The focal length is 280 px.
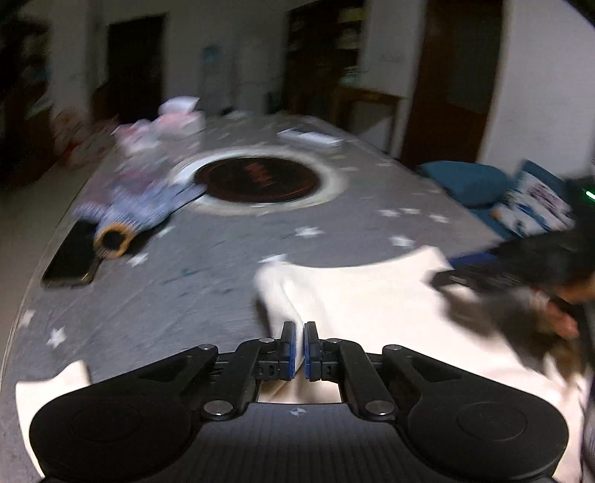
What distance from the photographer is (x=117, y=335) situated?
190 mm

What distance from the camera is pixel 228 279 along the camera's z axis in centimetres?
25.7

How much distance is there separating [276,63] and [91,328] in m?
4.941

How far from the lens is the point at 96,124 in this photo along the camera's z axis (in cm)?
250.9

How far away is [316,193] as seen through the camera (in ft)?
1.390

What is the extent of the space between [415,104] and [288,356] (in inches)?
102.32

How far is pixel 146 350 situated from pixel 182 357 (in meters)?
0.132

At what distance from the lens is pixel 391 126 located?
92.99 inches

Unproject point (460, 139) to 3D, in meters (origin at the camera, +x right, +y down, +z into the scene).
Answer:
(1.241, -0.949, 1.738)

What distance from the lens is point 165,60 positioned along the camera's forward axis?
313.5 cm

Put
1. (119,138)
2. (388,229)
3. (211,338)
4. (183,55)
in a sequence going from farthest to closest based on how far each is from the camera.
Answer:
(183,55) > (119,138) > (388,229) > (211,338)

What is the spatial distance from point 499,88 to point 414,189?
1746 millimetres

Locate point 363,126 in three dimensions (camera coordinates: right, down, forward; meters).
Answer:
(0.684, -1.482, 2.739)

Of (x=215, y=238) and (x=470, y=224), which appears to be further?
(x=470, y=224)

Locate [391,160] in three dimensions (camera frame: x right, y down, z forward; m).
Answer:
(0.224, -0.251, 0.628)

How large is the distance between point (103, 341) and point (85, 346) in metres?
0.019

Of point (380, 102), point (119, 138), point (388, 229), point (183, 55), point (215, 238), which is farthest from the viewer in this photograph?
point (183, 55)

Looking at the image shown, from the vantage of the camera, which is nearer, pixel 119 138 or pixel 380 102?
pixel 119 138

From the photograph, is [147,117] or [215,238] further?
[147,117]

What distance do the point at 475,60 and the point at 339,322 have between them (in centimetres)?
227.8

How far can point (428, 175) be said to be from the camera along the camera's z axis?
119.2 cm

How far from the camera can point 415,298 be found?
0.817ft

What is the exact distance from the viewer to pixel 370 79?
7.774 ft
